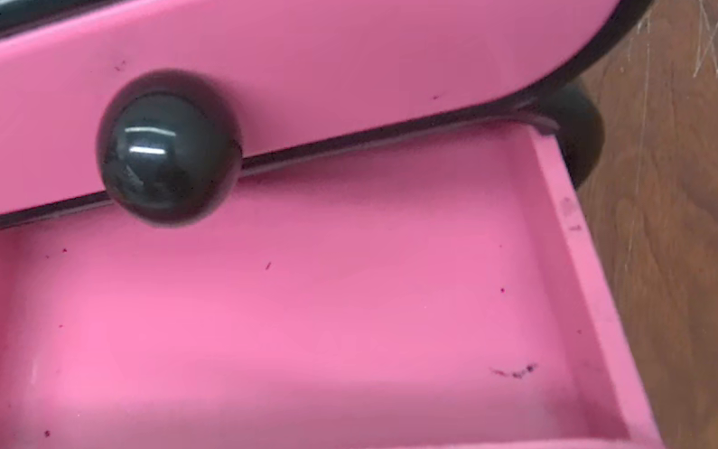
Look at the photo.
How far are pixel (561,171) and pixel (214,191) from each other? Use millimetres. -> 90
Say whether pixel (387,331) sits closer to the lens than pixel (116,120) does. -> No
How distant is pixel (387,331) from pixel (206,430)? Use millimetres. -> 55
Work out how far pixel (206,430) is from the camera's viewpoint. Use millimetres. -> 162
Let me know how far beyond pixel (214,191) pixel (288,432) sits along the viewing direction. Use millimetres. -> 46
From the camera, how far is pixel (439,23)? Use millimetres. -> 125
